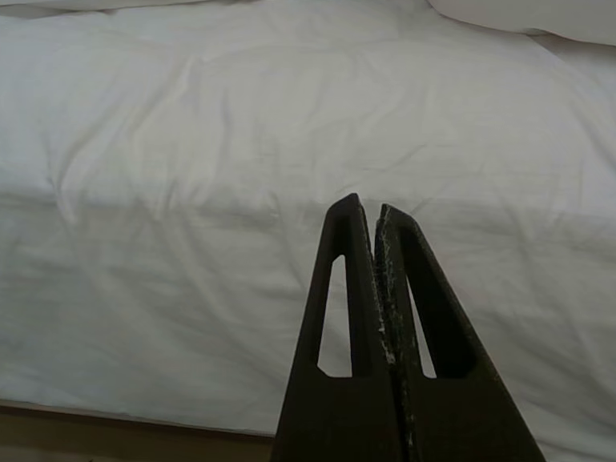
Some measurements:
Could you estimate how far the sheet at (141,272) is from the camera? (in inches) about 13.8 in
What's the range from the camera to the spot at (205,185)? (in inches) about 12.5 in
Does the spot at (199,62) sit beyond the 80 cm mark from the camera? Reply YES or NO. NO
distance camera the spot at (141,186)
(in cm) about 32.6 cm
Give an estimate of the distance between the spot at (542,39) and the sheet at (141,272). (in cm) about 33.6 cm
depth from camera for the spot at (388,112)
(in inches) about 12.6 in
